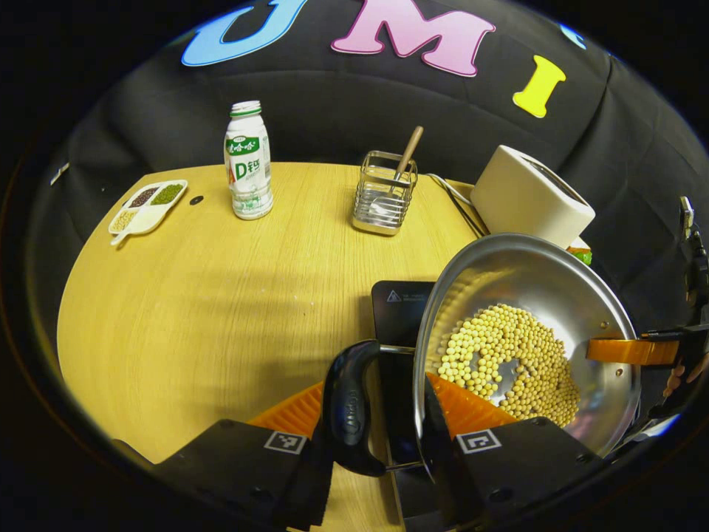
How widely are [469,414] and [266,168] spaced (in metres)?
0.359

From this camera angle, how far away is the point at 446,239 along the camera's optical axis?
36.4 centimetres

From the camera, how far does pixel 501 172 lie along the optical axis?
33.0 cm

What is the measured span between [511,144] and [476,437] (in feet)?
2.635

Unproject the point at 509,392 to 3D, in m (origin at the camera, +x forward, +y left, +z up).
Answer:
(0.159, -0.144, -0.139)

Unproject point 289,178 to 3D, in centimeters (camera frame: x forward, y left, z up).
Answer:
(43.4, 13.3, 19.8)

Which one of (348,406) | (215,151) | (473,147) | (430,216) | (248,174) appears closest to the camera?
(348,406)

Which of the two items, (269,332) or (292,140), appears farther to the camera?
(292,140)

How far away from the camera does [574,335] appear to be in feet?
0.615

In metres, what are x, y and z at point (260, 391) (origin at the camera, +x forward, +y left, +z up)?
(0.183, 0.093, -0.134)

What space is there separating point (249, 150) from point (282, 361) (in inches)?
11.01

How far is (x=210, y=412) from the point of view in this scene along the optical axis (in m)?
0.154

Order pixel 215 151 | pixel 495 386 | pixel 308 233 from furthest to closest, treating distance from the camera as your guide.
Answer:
pixel 215 151 > pixel 308 233 > pixel 495 386

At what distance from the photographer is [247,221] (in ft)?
1.103

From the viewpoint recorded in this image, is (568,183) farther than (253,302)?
Yes

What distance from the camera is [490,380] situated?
0.556 feet

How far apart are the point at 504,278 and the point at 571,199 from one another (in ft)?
0.583

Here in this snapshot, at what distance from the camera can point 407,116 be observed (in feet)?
1.520

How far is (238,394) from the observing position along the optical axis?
0.175 m

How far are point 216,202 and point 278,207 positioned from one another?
127 mm

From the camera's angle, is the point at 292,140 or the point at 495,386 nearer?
the point at 495,386

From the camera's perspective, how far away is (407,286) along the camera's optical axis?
218 mm

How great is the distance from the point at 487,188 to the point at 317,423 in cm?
47.6
